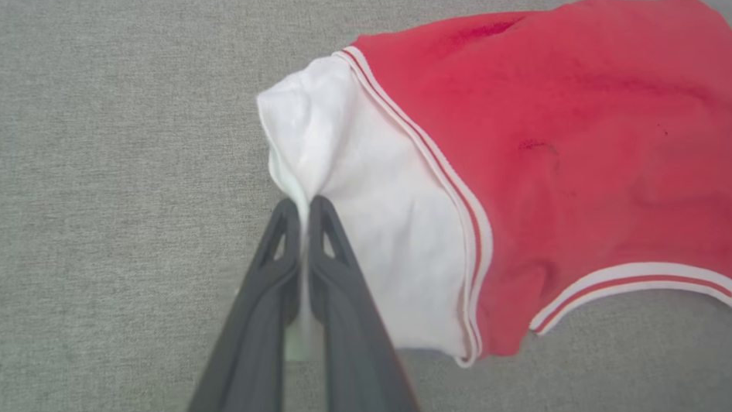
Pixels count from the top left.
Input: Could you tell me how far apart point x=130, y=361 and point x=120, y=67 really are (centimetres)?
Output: Around 17.0 cm
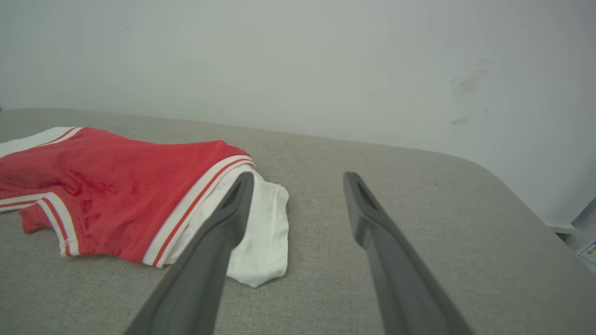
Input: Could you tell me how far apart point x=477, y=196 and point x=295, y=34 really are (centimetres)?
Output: Around 47.3 cm
